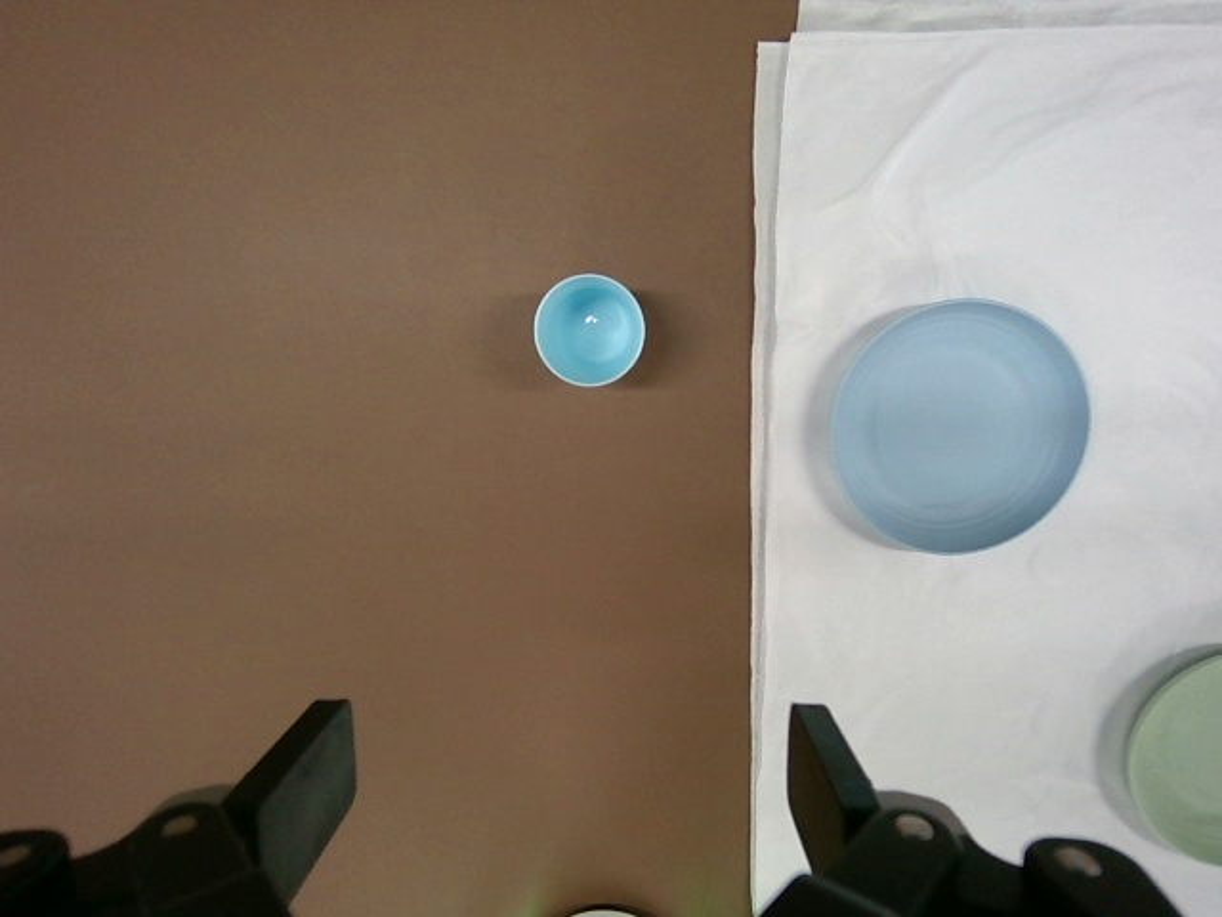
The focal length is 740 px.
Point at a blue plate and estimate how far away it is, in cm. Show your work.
Location: (959, 423)
Edge pixels: (838, 486), (1077, 366)
Span in pixels = √((1077 - 838)² + (486 - 366)²) = 267 px
Physical span ≈ 20.5 cm
Distance from the camera = focal length · physical span / span in pixels = 740 · 20.5 / 267 = 56.8 cm
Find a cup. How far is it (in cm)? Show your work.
Location: (589, 329)
Edge pixels: (589, 274), (589, 386)
Span in pixels = 386 - 274 = 112 px
Physical span ≈ 8.3 cm
Distance from the camera = focal length · physical span / span in pixels = 740 · 8.3 / 112 = 54.8 cm
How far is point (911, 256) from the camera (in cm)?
56.6
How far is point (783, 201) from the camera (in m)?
0.563
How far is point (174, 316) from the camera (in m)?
0.601
